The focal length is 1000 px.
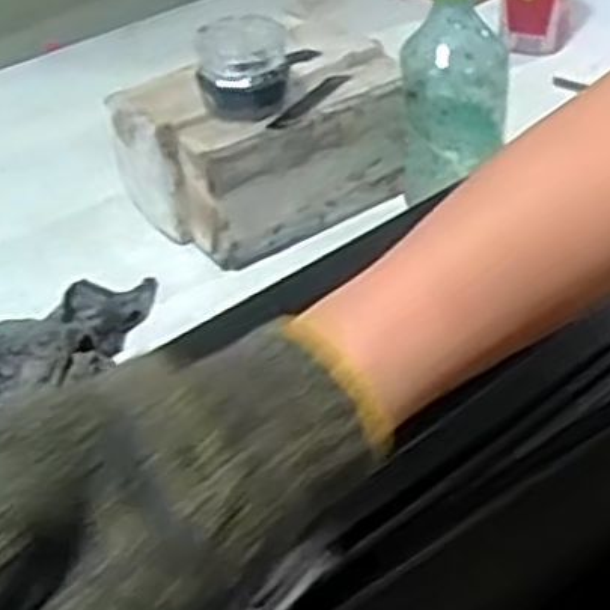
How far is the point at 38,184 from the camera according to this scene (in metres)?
0.962

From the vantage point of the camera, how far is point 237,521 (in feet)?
0.796

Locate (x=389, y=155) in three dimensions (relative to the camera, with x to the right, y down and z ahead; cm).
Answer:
(6.9, -12.1, 80.3)

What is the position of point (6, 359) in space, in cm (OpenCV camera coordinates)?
(-18.4, 3.3, 62.7)

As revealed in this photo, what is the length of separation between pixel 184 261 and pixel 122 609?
0.582 metres

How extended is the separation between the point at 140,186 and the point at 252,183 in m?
0.124

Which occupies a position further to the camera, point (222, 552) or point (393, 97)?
point (393, 97)

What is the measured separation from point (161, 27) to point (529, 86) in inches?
18.69

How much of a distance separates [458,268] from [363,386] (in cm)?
5.2

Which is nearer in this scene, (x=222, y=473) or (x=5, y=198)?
(x=222, y=473)

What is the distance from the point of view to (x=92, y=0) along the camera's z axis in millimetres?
1261

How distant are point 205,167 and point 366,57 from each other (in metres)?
0.197

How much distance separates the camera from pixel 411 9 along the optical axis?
119.2 cm

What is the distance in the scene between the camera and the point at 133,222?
84.7 centimetres

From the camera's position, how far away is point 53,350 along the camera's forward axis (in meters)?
0.640

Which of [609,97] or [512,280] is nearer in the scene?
[512,280]

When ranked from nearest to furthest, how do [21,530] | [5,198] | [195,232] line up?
[21,530], [195,232], [5,198]

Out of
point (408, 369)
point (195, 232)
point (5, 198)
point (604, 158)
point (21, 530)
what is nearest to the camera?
point (21, 530)

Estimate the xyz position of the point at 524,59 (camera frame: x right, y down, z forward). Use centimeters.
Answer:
(23.6, -26.3, 104.5)

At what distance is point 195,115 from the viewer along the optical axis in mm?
765

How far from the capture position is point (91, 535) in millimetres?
236

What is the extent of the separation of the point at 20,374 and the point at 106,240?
224 mm

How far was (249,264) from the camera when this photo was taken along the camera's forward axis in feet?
2.539
